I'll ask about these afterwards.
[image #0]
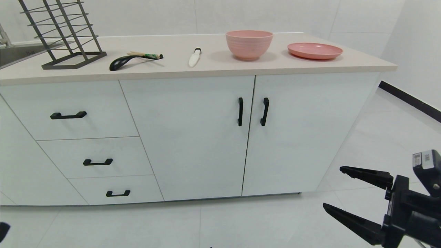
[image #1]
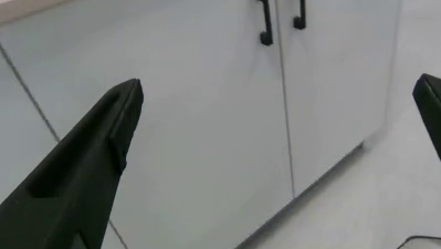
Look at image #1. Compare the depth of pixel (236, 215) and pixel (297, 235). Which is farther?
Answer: pixel (297, 235)
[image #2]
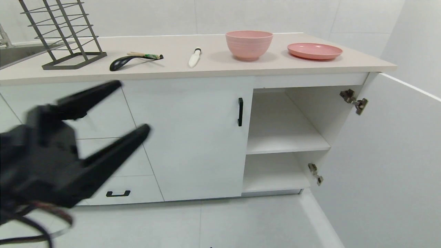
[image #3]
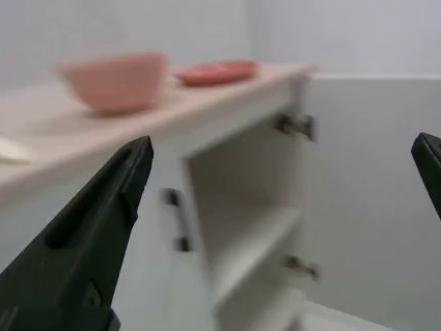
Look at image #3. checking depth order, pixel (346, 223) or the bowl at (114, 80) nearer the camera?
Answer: bowl at (114, 80)
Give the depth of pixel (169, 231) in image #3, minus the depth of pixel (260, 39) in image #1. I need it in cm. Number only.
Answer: -10.1
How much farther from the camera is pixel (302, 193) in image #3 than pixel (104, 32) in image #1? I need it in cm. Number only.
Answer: 38.3
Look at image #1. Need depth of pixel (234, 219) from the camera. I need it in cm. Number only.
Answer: 81.3
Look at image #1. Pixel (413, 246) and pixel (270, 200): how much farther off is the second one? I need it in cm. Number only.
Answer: 22.1
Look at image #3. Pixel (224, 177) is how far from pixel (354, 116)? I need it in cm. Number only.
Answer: 39.5
